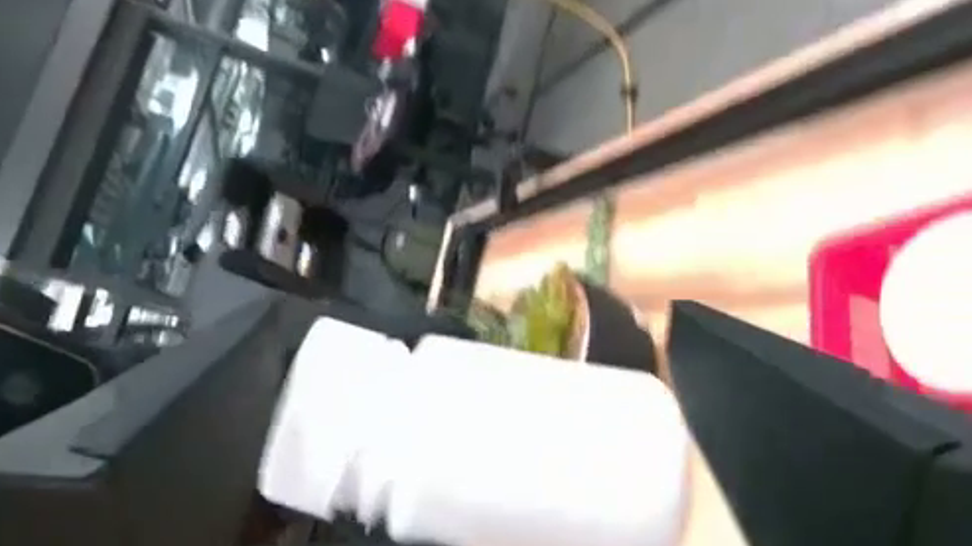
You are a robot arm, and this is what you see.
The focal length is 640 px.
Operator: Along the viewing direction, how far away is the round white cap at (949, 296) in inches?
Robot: 6.4 in
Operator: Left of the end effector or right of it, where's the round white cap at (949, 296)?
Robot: right
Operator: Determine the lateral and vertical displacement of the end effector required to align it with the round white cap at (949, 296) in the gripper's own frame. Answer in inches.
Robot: right 4.9 in and down 0.9 in
